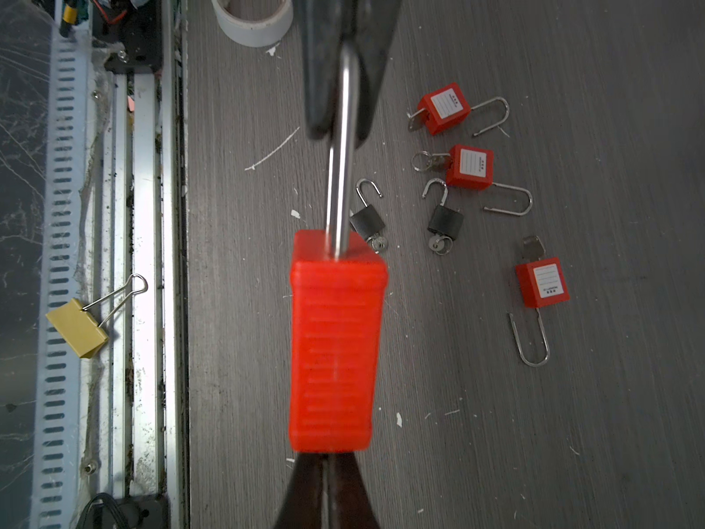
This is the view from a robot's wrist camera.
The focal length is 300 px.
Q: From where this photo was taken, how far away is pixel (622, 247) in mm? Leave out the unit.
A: 385
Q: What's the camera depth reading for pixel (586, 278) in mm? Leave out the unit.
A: 371
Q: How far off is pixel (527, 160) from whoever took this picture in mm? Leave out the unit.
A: 382
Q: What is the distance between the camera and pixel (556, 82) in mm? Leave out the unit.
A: 406
